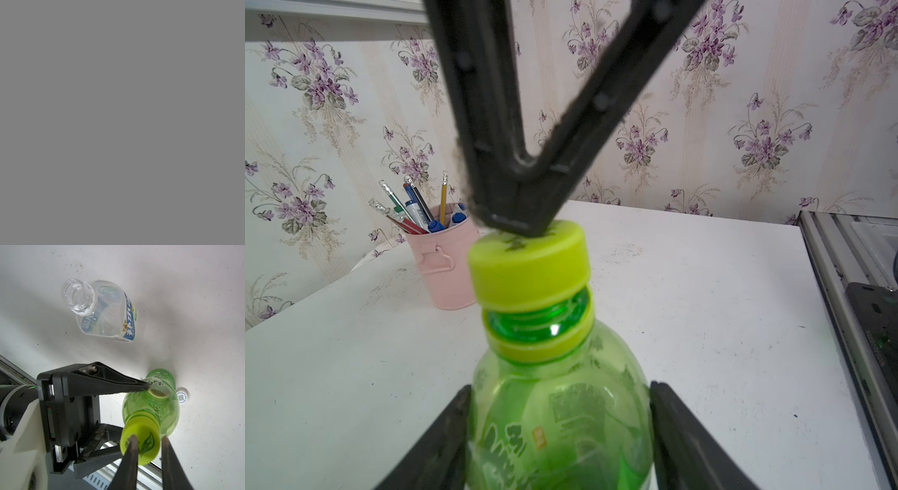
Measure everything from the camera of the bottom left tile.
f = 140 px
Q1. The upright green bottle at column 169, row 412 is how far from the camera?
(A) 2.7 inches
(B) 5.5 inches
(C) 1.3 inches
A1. (B) 5.5 inches

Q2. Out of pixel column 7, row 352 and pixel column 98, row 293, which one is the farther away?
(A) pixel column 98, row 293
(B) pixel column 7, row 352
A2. (B) pixel column 7, row 352

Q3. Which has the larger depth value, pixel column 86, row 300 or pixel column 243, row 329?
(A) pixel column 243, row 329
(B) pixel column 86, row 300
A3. (A) pixel column 243, row 329

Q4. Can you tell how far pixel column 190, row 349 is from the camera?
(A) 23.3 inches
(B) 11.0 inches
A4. (B) 11.0 inches

